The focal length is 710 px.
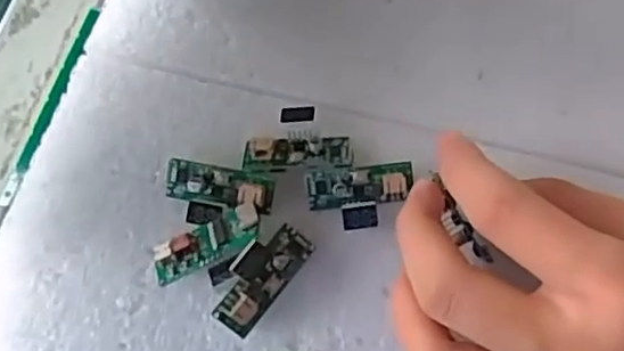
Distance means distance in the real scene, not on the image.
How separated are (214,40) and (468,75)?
0.328 feet

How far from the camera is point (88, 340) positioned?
256 mm

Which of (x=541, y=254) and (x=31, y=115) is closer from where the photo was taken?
(x=541, y=254)

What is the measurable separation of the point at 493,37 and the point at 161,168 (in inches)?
5.37

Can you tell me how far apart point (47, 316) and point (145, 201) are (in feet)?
0.157

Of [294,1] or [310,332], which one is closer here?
[310,332]

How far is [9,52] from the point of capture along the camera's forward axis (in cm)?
33.1

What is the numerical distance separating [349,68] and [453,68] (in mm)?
41

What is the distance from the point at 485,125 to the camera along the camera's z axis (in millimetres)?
261

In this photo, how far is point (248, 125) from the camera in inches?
10.69

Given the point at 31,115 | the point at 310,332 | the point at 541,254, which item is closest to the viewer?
the point at 541,254

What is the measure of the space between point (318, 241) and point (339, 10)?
95 mm

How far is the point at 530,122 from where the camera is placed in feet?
0.852

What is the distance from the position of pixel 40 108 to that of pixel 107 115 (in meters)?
0.057

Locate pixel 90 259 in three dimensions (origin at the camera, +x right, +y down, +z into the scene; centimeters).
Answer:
(-7.4, 2.8, 26.3)

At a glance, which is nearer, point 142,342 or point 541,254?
point 541,254

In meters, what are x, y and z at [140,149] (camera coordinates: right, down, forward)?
(-0.061, -0.010, 0.273)

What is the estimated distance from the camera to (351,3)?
285 millimetres

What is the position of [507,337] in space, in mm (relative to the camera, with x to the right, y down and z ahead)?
(52, 43, 186)

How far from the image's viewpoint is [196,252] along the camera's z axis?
0.816ft

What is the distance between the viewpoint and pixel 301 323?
0.249m

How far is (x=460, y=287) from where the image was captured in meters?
0.193

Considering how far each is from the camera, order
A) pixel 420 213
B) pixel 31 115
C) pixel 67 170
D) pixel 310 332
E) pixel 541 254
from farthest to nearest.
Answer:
1. pixel 31 115
2. pixel 67 170
3. pixel 310 332
4. pixel 420 213
5. pixel 541 254
